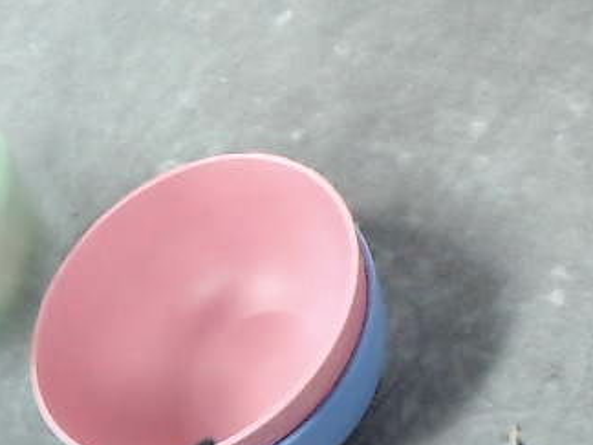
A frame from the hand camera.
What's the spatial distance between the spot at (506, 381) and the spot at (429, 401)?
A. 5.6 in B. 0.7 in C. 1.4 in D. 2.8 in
C. 1.4 in
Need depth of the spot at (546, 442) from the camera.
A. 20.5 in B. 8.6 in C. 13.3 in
C. 13.3 in
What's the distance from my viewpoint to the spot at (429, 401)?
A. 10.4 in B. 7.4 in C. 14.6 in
C. 14.6 in
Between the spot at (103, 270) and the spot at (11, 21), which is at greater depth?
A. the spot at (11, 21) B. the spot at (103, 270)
A. the spot at (11, 21)
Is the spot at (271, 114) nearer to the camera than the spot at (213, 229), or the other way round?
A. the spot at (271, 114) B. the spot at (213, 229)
B. the spot at (213, 229)
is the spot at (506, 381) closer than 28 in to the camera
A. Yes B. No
A. Yes
